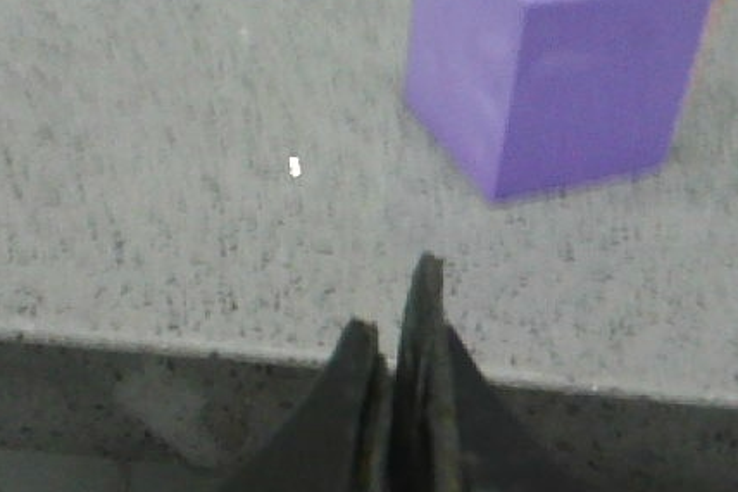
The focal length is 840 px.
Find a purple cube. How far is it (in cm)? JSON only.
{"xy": [554, 45], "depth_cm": 20.9}
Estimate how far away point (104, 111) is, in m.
0.253
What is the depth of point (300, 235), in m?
0.214
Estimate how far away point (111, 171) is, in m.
0.228
